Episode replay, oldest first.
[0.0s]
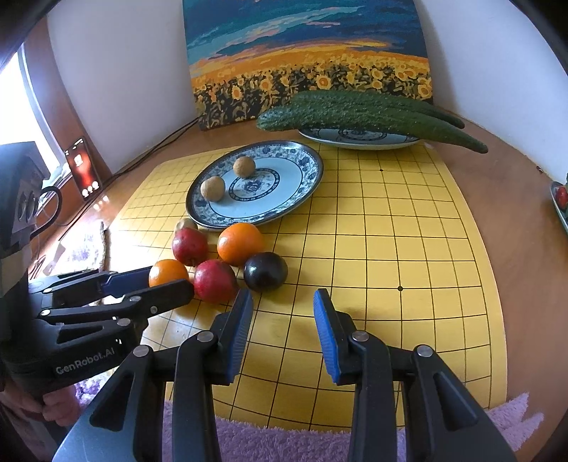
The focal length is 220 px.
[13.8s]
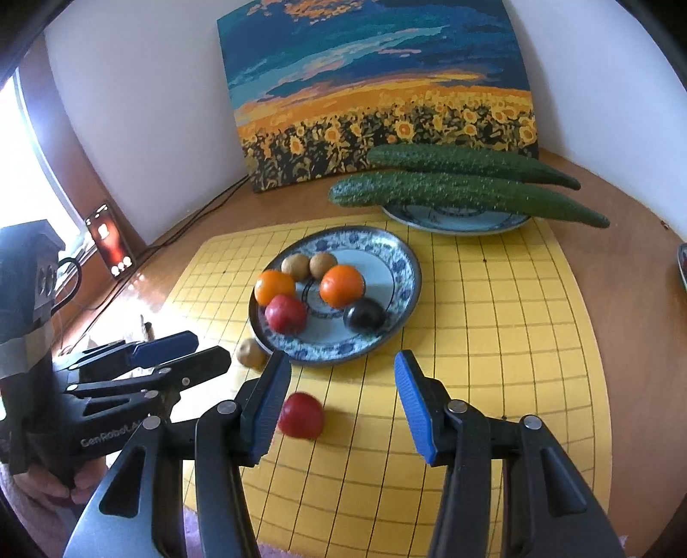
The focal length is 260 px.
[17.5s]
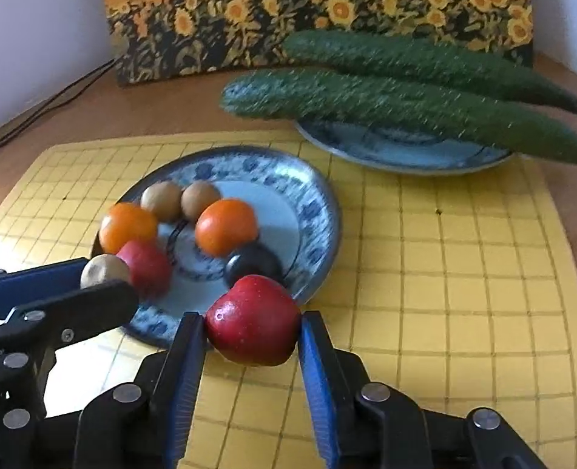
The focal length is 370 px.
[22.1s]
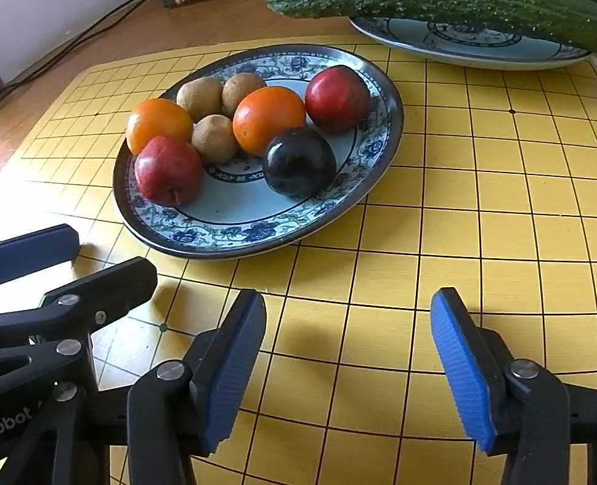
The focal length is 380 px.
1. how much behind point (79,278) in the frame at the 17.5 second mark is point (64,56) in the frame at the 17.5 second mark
roughly 28 cm
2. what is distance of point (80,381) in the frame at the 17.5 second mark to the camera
roughly 17 cm
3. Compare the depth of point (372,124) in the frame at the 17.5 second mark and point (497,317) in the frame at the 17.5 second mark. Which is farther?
point (372,124) in the frame at the 17.5 second mark
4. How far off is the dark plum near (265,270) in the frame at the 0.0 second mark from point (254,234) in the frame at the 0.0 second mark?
roughly 3 cm
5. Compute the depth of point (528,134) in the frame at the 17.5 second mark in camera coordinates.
roughly 18 cm
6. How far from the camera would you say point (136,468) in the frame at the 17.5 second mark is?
roughly 6 cm
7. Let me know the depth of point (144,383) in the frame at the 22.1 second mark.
roughly 8 cm
